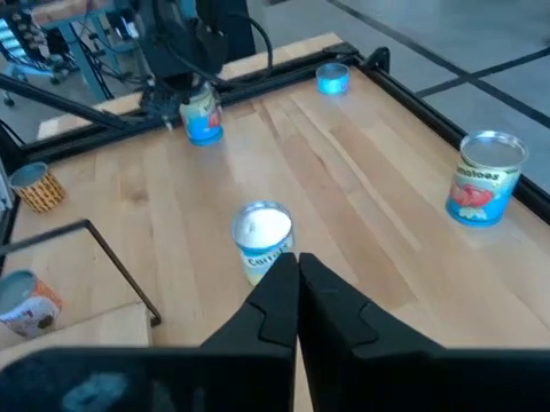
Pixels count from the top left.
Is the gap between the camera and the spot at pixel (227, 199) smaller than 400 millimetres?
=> Nope.
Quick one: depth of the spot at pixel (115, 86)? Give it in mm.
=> 2712
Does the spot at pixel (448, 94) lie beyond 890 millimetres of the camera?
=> Yep.
